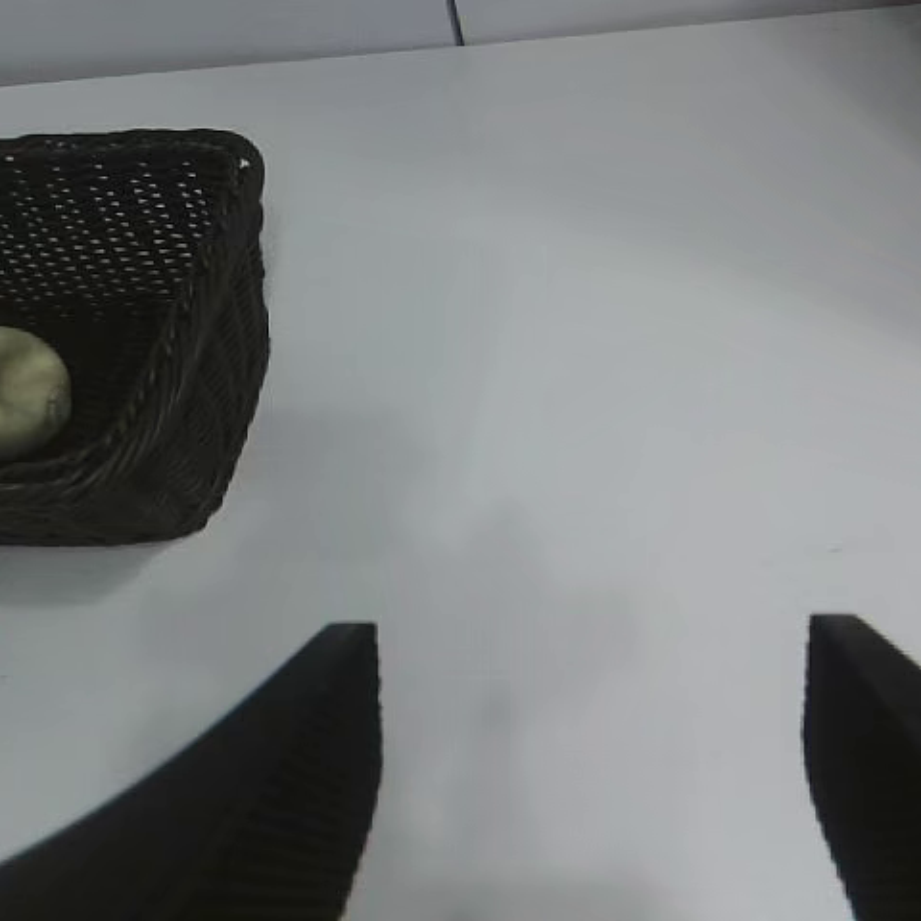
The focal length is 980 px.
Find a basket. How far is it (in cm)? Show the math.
Position in the image: (108, 244)
Opposite edges: (110, 135), (110, 543)
Span in the image = 543 - 135 = 408 px
True span ≈ 17.7 cm
Depth = focal length · true span / span in the image = 980 · 17.7 / 408 = 42.5 cm
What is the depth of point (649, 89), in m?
0.611
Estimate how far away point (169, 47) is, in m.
0.672
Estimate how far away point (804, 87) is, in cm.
59.5
